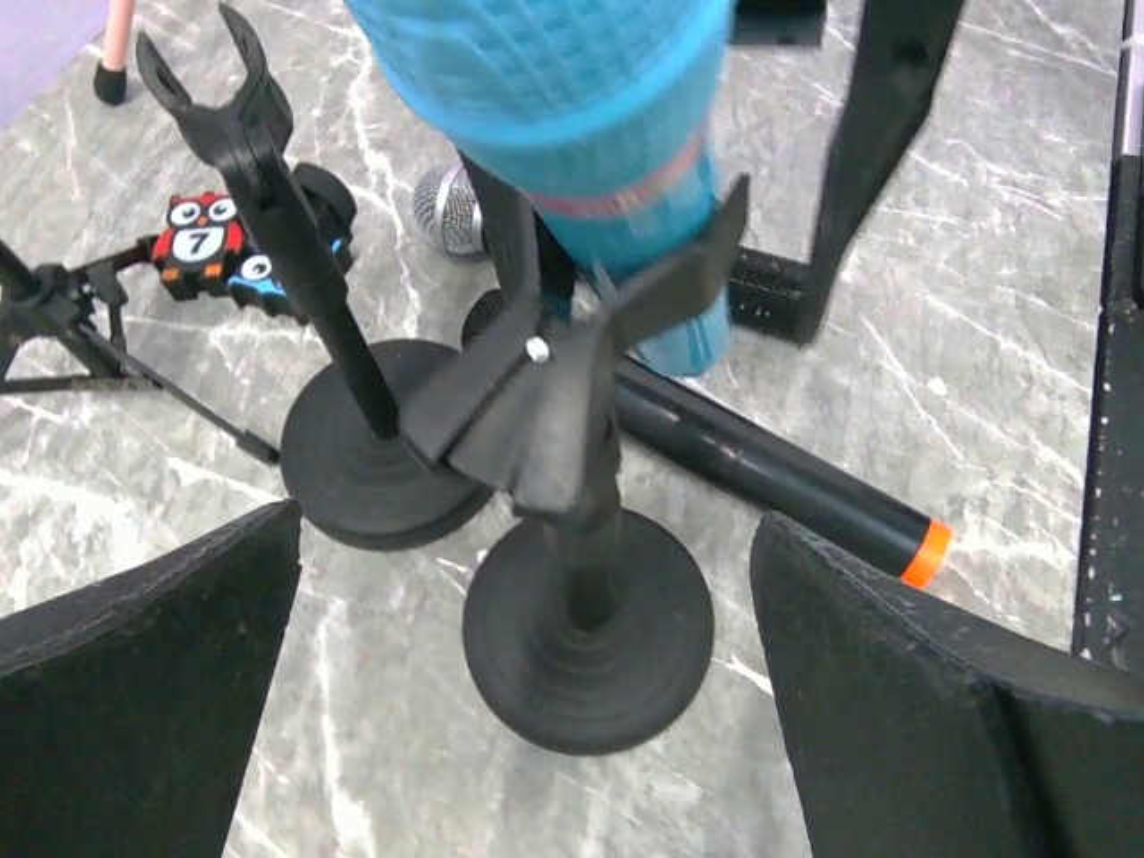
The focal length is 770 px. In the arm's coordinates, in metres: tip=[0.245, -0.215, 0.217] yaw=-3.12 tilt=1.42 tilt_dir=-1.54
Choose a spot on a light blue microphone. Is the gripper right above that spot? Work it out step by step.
Light blue microphone: at (565, 84)
Going straight down, the gripper lands at: (524, 524)
Gap right in the picture ~ 0.014 m
Gap up in the picture ~ 0.014 m
Picture right, in the arm's axes = (cos(yaw), sin(yaw)) = (cos(-3.12), sin(-3.12)) = (-1.000, -0.022)
Picture up, in the arm's axes = (-sin(yaw), cos(yaw)) = (0.022, -1.000)
Move = gap right * picture right + gap up * picture up = 0.014 * (-1.000, -0.022) + 0.014 * (0.022, -1.000) = (-0.014, -0.014) m
Target = tip + move = (0.245, -0.215) + (-0.014, -0.014) = (0.231, -0.229) m
Length of the move = sqrt((-0.014)**2 + (-0.014)**2) = 0.01980 m
Lined up (within 0.02 m)? 0.01980 < 0.02, so yes
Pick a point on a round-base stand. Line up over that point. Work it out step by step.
Round-base stand: at (587, 683)
Going straight down, the gripper lands at: (524, 524)
Gap right in the picture ~ 0.002 m
Gap up in the picture ~ 0.012 m (measured parallel to the ground, though from here the point appears below the landing spot)
Picture right, in the arm's axes = (cos(yaw), sin(yaw)) = (cos(-3.12), sin(-3.12)) = (-1.000, -0.022)
Picture up, in the arm's axes = (-sin(yaw), cos(yaw)) = (0.022, -1.000)
Move = gap right * picture right + gap up * picture up = 0.002 * (-1.000, -0.022) + 0.012 * (0.022, -1.000) = (-0.002, -0.012) m
Target = tip + move = (0.245, -0.215) + (-0.002, -0.012) = (0.243, -0.227) m
Length of the move = sqrt((-0.002)**2 + (-0.012)**2) = 0.012 m
Lined up already (within 0.02 m)? 0.012 < 0.02, so yes
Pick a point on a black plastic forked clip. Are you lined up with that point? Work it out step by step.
Black plastic forked clip: at (508, 415)
Going straight down, the gripper lands at: (524, 524)
Gap right in the picture ~ -0.002 m
Gap up in the picture ~ 0.017 m
Picture right, in the arm's axes = (cos(yaw), sin(yaw)) = (cos(-3.12), sin(-3.12)) = (-1.000, -0.022)
Picture up, in the arm's axes = (-sin(yaw), cos(yaw)) = (0.022, -1.000)
Move = gap right * picture right + gap up * picture up = -0.002 * (-1.000, -0.022) + 0.017 * (0.022, -1.000) = (0.002, -0.017) m
Target = tip + move = (0.245, -0.215) + (0.002, -0.017) = (0.247, -0.232) m
Length of the move = sqrt(0.002**2 + (-0.017)**2) = 0.017 m
Lined up (within 0.02 m)? 0.017 < 0.02, so yes
